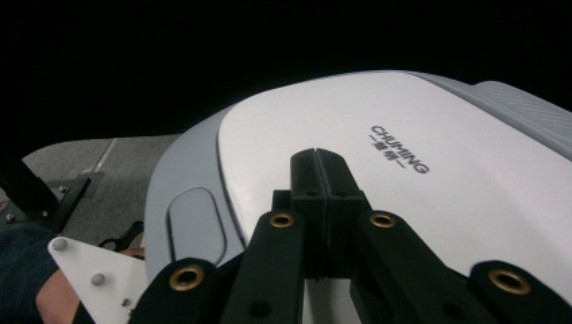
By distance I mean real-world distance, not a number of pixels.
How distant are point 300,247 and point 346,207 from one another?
2.1cm

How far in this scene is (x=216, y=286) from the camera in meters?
0.06

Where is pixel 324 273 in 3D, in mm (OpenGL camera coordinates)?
(11, -32, -85)

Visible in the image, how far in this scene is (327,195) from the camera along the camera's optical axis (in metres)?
0.08

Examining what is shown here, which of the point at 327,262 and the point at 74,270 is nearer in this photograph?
the point at 327,262

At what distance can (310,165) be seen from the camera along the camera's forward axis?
98 mm

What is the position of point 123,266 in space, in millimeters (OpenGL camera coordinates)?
(-104, -67, -186)

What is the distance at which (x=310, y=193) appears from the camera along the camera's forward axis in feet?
0.27

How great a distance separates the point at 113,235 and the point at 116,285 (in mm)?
1097

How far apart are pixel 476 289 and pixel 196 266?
0.06 metres

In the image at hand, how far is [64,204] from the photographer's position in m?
1.21

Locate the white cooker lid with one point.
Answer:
(406, 196)

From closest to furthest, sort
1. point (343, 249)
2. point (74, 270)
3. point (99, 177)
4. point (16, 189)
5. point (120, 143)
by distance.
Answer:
point (343, 249) < point (74, 270) < point (16, 189) < point (99, 177) < point (120, 143)

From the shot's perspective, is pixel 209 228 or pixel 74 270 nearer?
pixel 209 228

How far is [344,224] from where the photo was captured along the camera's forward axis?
3.14 inches

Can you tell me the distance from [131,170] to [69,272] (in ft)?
4.42

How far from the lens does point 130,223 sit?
3.771 feet

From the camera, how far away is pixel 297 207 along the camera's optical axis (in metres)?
0.08
